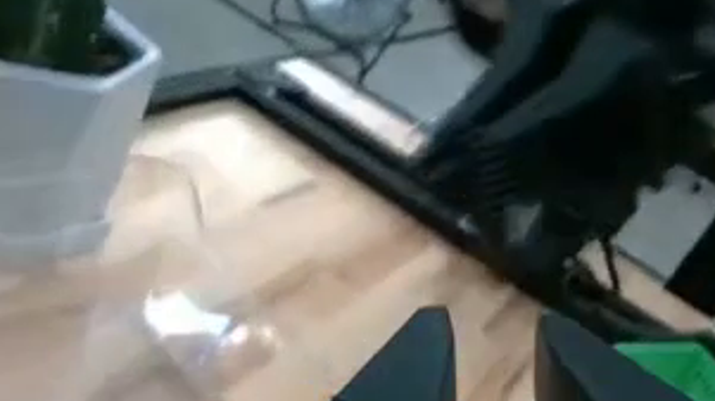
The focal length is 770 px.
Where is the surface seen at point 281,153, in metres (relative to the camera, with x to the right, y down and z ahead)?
(-0.073, -0.047, 0.773)

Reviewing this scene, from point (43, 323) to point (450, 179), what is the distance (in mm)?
341

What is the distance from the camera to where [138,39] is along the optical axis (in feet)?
1.742

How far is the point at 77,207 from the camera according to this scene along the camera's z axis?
51.9 centimetres

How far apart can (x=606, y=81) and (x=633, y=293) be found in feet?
2.031

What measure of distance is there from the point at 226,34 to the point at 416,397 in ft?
10.837

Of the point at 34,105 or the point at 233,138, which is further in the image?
the point at 233,138

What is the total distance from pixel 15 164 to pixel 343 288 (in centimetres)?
25.8

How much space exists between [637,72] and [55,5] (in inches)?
14.09

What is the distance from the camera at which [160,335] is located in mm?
510

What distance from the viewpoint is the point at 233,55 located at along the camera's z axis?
3.108m

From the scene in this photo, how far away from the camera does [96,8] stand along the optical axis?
479 millimetres

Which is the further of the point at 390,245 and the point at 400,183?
the point at 400,183

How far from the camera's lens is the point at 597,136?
9.65 inches

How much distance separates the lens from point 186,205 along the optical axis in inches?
25.31

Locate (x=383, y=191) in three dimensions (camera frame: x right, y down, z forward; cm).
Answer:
(2.8, -0.9, 77.6)

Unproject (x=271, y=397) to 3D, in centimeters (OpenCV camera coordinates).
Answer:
(-5.3, 12.7, 50.0)

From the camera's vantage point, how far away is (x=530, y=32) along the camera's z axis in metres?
0.252

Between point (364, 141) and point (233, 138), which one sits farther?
point (364, 141)

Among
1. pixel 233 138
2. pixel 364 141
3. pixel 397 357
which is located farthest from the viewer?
pixel 364 141

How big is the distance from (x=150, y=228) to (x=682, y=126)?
449mm

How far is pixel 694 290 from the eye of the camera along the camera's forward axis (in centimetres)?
96.4

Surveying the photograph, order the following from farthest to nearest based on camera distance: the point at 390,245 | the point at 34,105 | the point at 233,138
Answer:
the point at 233,138 → the point at 390,245 → the point at 34,105
